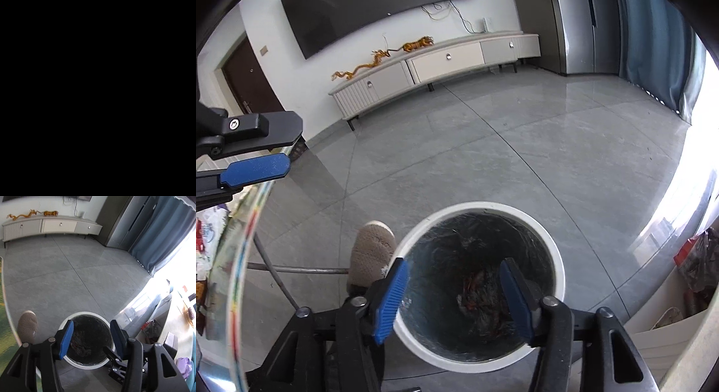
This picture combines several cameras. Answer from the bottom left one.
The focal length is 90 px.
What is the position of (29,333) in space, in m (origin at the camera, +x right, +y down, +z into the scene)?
(-0.351, 0.199, 0.347)

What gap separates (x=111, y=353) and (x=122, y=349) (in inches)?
5.25

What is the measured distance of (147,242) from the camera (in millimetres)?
1685

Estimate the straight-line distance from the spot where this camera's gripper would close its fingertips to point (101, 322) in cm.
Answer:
29.8

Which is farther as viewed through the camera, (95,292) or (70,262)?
(70,262)

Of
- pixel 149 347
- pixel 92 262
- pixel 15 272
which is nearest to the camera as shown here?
pixel 149 347

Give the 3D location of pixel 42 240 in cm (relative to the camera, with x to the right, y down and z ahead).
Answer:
(-85.7, -87.5, 109.6)

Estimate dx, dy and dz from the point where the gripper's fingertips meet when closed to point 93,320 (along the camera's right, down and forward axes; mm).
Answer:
(-13, 82, 290)

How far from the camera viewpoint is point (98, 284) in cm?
94.9

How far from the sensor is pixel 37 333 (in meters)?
0.453

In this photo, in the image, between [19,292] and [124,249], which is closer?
[19,292]

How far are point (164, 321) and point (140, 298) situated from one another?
590 millimetres

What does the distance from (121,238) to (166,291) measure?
1.717 m

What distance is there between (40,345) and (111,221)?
197.2cm

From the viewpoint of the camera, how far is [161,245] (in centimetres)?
147.1

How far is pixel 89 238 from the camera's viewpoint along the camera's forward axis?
173.4 cm

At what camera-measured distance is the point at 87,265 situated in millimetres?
1079

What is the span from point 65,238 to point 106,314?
1.446 metres

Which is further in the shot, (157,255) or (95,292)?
(157,255)

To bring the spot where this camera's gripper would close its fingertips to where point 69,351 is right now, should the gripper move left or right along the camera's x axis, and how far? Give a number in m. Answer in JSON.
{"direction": "left", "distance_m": 0.134}

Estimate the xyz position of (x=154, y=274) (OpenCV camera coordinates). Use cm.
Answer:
(138.1, -46.8, 191.8)

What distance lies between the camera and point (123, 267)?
1470 mm

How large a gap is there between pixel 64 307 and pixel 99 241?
167.4 centimetres

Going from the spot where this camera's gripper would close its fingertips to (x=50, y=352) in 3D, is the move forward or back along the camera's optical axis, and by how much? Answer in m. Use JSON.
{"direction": "back", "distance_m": 0.074}

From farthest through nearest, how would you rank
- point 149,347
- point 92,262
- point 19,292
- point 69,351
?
point 92,262
point 19,292
point 69,351
point 149,347

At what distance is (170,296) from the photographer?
86.9 cm

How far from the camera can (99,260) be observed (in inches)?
49.90
